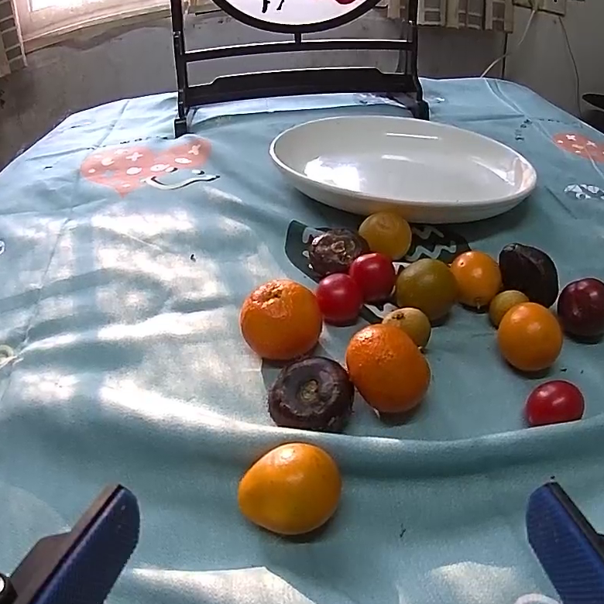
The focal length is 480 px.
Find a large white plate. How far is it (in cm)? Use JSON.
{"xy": [363, 164], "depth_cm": 46.7}
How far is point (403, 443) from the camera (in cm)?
20.7
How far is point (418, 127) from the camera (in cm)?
51.5
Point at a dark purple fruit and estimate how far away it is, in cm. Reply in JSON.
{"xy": [312, 392], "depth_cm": 22.9}
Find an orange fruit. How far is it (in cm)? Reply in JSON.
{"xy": [282, 322], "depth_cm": 25.3}
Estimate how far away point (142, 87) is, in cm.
109.0
